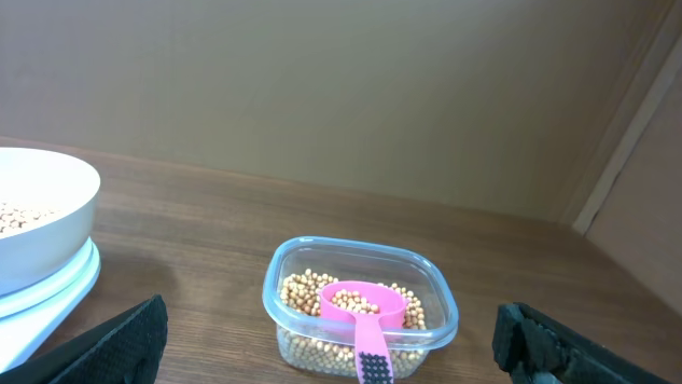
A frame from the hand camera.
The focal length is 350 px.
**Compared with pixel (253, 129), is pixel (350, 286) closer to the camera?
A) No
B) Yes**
B

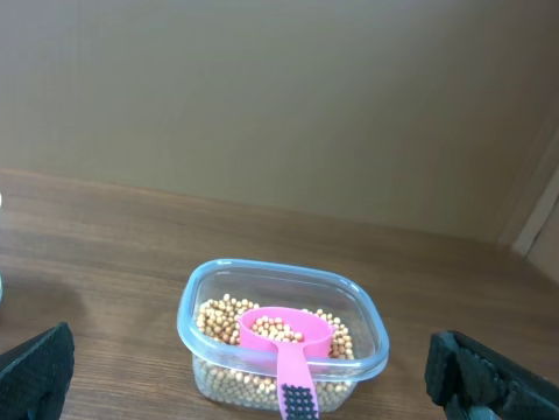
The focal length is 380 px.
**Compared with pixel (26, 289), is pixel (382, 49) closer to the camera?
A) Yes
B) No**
B

